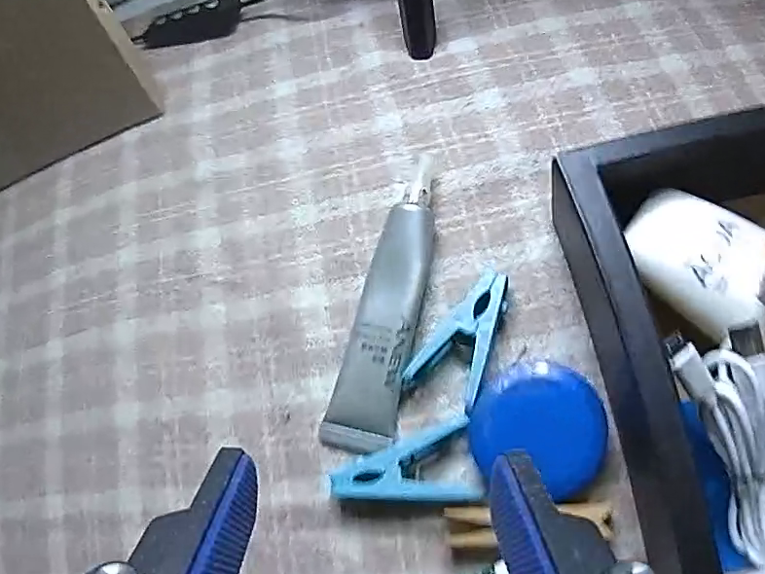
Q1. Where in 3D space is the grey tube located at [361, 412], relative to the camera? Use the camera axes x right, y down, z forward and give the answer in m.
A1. (-0.004, 0.038, 0.224)

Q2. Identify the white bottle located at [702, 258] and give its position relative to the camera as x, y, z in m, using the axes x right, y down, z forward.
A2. (0.110, -0.017, 0.179)

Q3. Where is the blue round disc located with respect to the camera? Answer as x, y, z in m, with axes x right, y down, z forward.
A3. (0.058, 0.033, 0.199)

